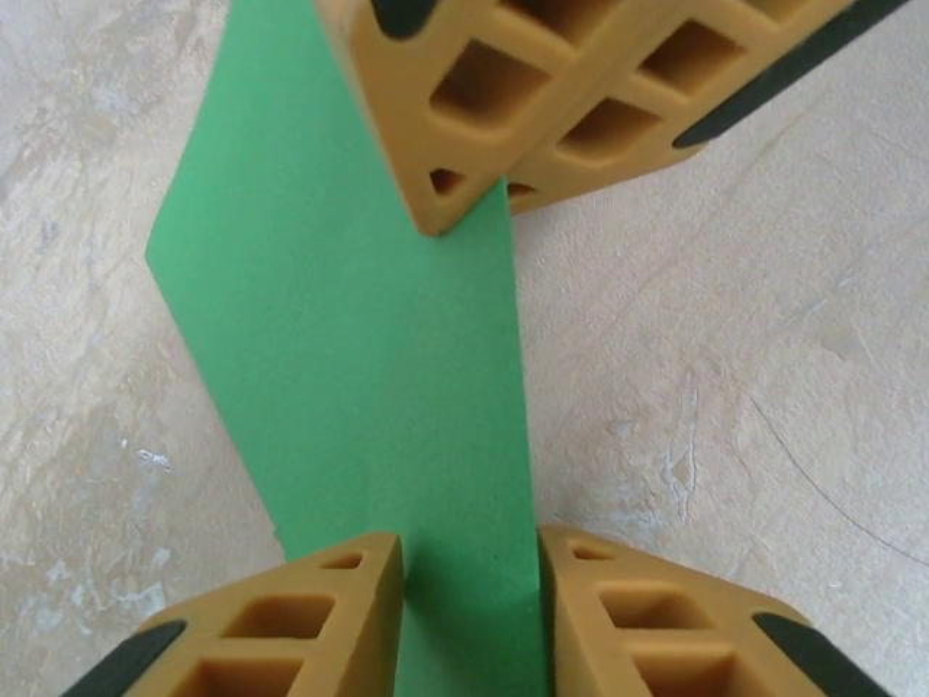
Does the green paper sheet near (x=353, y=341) appear on the left or right relative to the tool tip?
Answer: I'd say left.
Question for the scene: gripper goes 0.068 meters ahead in its facing direction — is the green paper sheet still beyond it?
Answer: no
What vertical offset, in the gripper frame, lies between the green paper sheet and the gripper's approach axis (metres)?
Answer: Approximately 0.023 meters up.
